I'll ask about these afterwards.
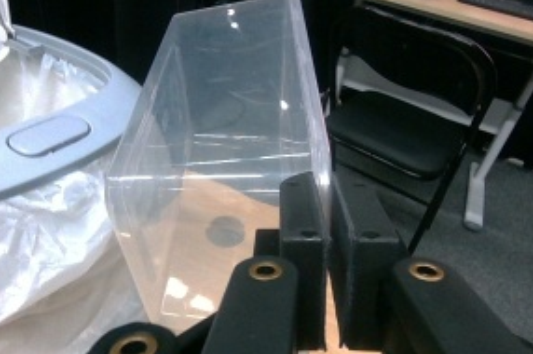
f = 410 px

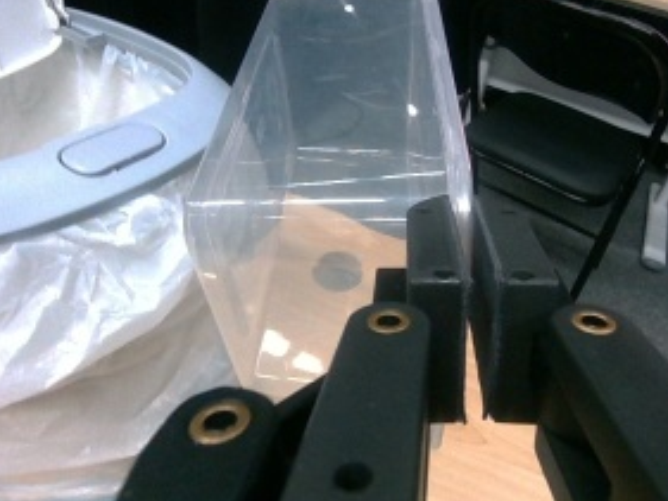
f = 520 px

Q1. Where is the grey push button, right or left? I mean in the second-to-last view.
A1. Left.

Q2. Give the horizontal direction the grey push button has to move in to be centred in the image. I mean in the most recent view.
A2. Right.

